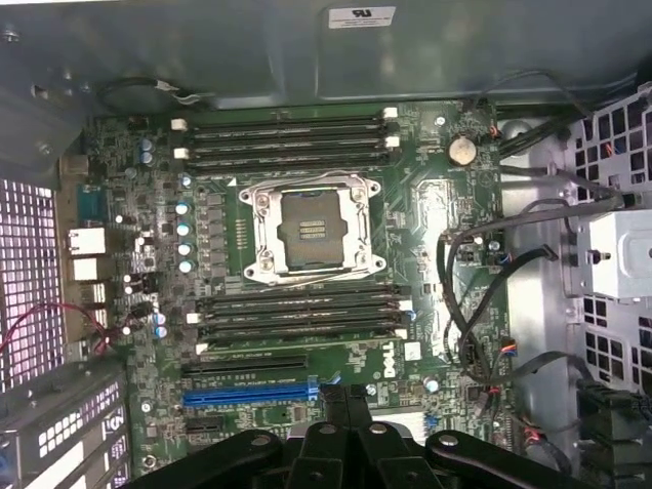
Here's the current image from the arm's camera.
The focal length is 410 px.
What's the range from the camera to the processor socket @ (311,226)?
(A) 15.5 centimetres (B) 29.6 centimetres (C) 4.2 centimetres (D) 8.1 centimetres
B
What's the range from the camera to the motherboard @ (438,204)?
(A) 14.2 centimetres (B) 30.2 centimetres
B
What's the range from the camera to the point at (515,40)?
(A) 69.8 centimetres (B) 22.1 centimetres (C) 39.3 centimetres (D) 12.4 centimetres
B
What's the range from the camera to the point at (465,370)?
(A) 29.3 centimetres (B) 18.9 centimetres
A
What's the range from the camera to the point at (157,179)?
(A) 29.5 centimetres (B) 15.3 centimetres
A
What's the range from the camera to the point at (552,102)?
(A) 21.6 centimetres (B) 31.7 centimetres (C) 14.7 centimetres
B
